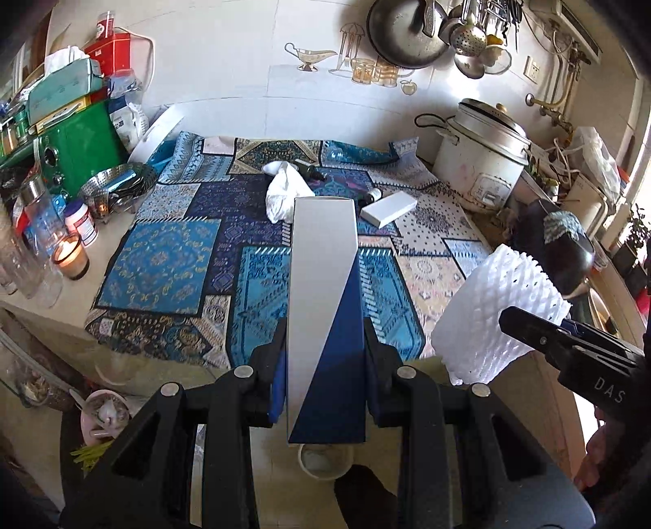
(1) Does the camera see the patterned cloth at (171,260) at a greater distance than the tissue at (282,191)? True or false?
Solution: False
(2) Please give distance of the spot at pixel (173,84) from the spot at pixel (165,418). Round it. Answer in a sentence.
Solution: The distance is about 29 inches.
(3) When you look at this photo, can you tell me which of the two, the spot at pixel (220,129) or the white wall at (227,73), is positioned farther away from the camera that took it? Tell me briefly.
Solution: Farther: the spot at pixel (220,129)
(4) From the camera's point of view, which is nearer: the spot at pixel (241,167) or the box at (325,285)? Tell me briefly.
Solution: The box at (325,285), by the look of it.
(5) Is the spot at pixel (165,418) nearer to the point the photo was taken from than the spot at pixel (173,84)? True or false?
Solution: True
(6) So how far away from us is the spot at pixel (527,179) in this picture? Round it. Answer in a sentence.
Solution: The camera is 21 inches from the spot at pixel (527,179).
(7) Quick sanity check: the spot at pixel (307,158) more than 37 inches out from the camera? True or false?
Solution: False
